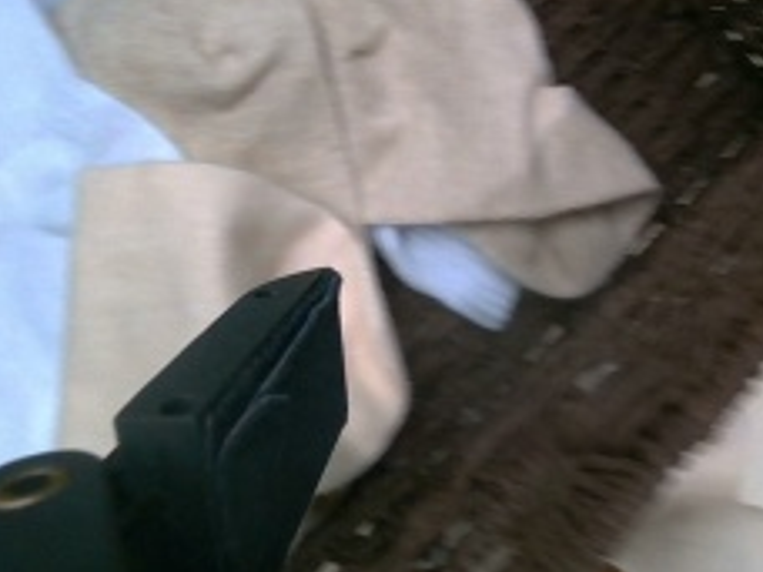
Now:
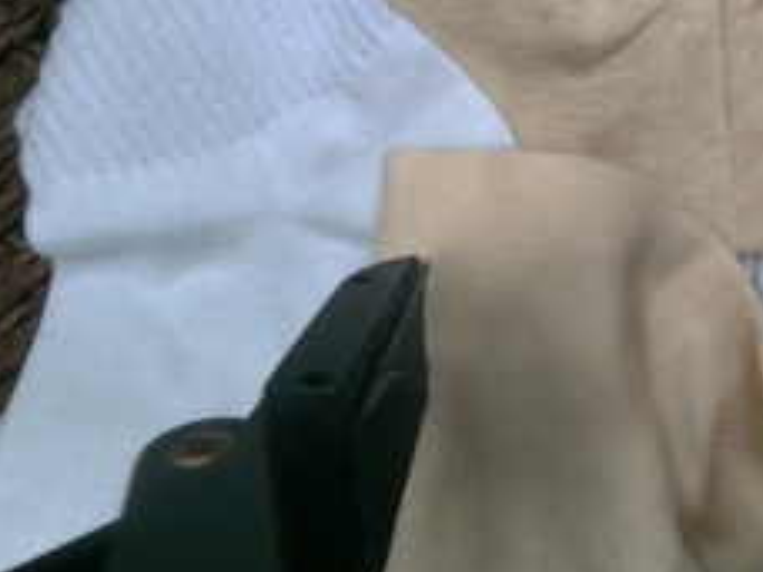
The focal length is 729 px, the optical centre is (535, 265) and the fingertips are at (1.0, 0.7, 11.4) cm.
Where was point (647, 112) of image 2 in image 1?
[279, 133]
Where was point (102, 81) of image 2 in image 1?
out of view
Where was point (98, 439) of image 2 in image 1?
out of view
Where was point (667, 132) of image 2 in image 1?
[297, 145]
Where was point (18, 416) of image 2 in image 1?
out of view
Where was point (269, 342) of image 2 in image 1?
[18, 315]
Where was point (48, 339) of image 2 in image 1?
out of view
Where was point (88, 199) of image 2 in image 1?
out of view
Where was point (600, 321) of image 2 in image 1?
[213, 265]
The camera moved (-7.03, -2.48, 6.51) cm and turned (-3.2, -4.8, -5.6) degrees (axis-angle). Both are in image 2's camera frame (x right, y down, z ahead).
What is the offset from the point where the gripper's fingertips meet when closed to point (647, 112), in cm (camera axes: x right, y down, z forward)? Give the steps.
Match in image 1: (279, 133)
Lens distortion: small
With the camera's turn undone = (279, 133) rotated by (3.2, 4.8, 5.6) degrees = (359, 73)
Disparity in x = 359 - 647 = -288 px
Pixels from centre = 359 - 535 = -176 px
Depth = (focal length · move right - pixels from centre · move ahead) / disparity = (729 · (-7.03) - (-176) · 6.51) / (-288) = (-5124.87 - (-1145.76)) / (-288) = -3979.11 / (-288) = 13.8 cm
Right of the camera = (x - centre x) · depth / focal length = (647 - 535) · 13.8 / 729 = 2.1 cm
Down from the camera = (y - centre y) · depth / focal length = (112 - 265) · 13.8 / 729 = -2.9 cm
From the fingertips = (right, down, depth) - fingertips = (2.1, -2.9, 13.8) - (1.0, 0.7, 11.4) = (1.1, -3.6, 2.4) cm
Between the fingers? no
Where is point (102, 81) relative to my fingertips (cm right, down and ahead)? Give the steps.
Match in image 1: out of view, so can't triangulate
Estimated depth ≈ 12.1 cm
Right of the camera = (x - centre x) · depth / focal length = (102 - 535) · 12.1 / 729 = -7.2 cm
Down from the camera = (y - centre y) · depth / focal length = (81 - 265) · 12.1 / 729 = -3.1 cm
From the fingertips = (right, down, depth) - fingertips = (-7.2, -3.1, 12.1) - (1.0, 0.7, 11.4) = (-8.2, -3.8, 0.7) cm
Between the fingers? no
